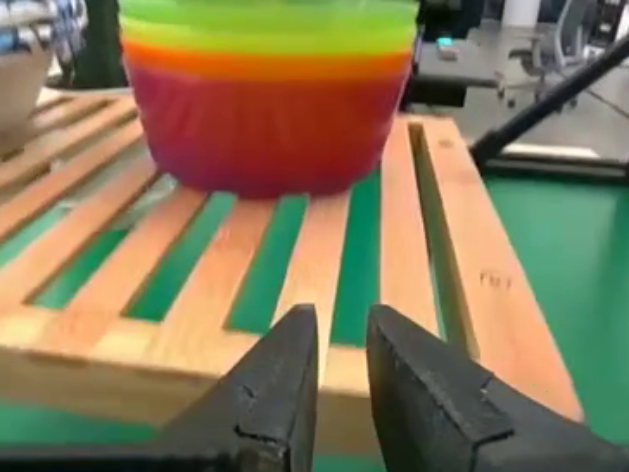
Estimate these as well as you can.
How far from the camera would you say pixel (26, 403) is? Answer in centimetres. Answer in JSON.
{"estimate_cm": 13.6}
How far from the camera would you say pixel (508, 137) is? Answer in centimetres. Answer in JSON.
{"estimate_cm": 82.2}
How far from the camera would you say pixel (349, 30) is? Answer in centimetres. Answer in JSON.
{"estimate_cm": 18.8}
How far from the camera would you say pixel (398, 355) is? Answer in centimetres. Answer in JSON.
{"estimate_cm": 8.3}
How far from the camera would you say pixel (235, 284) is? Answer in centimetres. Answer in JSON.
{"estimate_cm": 16.0}
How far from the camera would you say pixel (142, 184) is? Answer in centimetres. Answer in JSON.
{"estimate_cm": 22.4}
